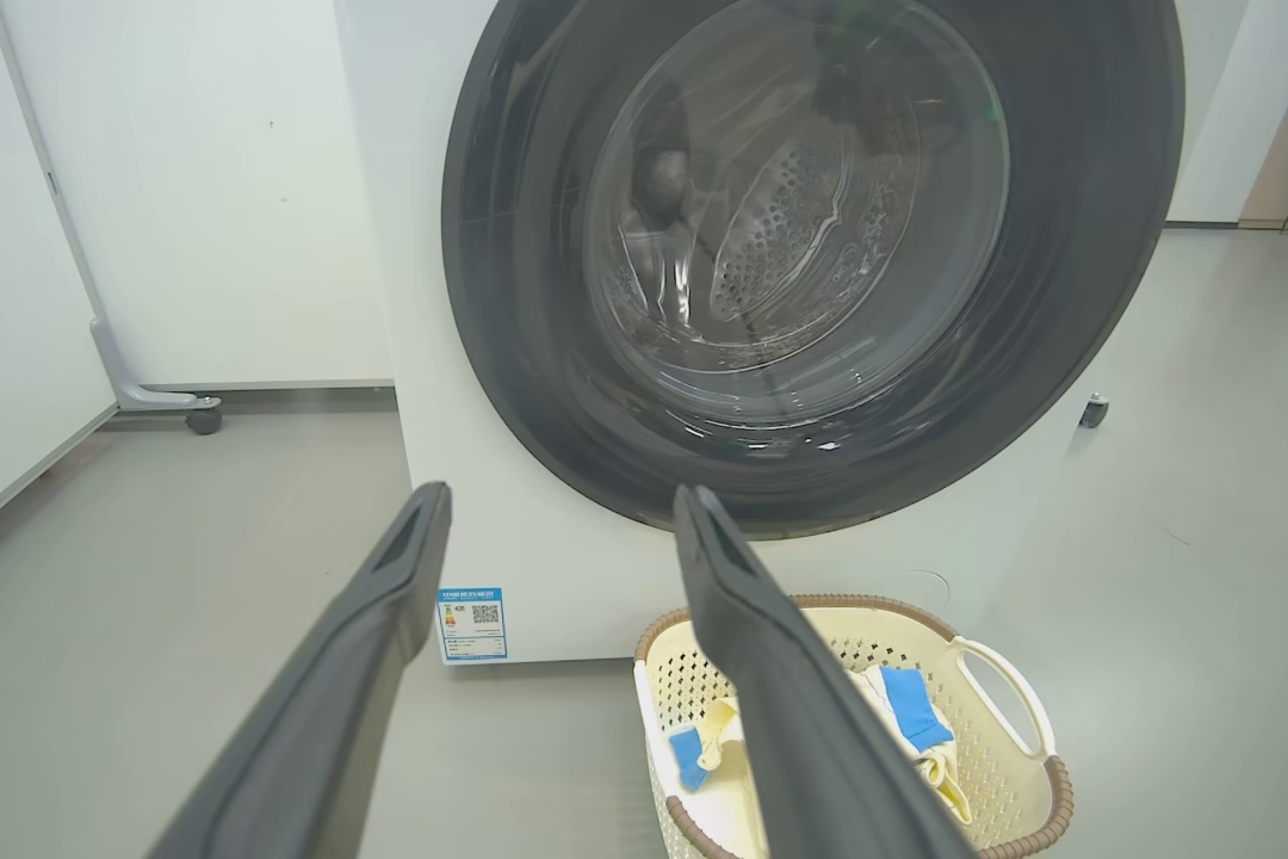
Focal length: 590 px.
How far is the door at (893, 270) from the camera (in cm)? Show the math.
Real span ≈ 47.5 cm
Opposite edges: (445, 270), (1145, 270)
Span in the image = 1145 − 445 = 700 px
Distance from the camera = focal length × real span ÷ span in the image = 590 × 47.5 ÷ 700 = 40.0 cm
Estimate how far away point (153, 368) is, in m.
1.121
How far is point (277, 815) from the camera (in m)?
0.054
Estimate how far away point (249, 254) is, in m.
1.029
